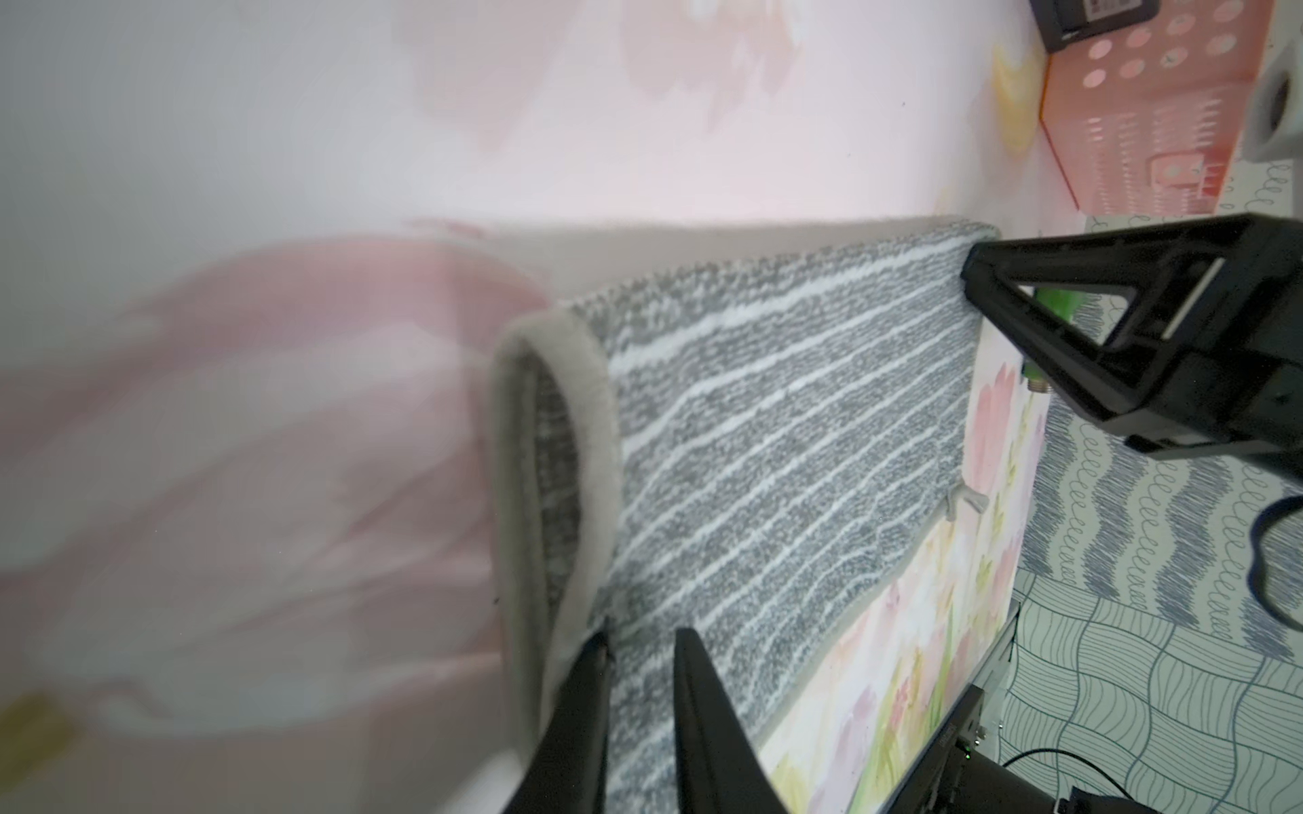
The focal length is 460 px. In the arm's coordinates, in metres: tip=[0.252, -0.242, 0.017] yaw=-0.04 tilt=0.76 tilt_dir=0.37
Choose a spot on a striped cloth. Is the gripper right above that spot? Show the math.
Striped cloth: at (730, 411)
Where the gripper would land: (634, 646)
Error right in the picture ≈ 0.027 m
Error up in the picture ≈ 0.044 m
Picture right, in the arm's axes = (cos(yaw), sin(yaw)) = (cos(-0.04), sin(-0.04)) = (0.999, -0.040)
Picture up, in the arm's axes = (-sin(yaw), cos(yaw)) = (0.040, 0.999)
Move = error right × picture right + error up × picture up = 0.027 × (0.999, -0.040) + 0.044 × (0.040, 0.999) = (0.029, 0.043) m
Target = tip + move = (0.252, -0.242) + (0.029, 0.043) = (0.281, -0.199) m
Distance to move = √(0.029² + 0.043²) = 0.052 m
Lined up (within 0.02 m)? 0.052 ≥ 0.02, so no
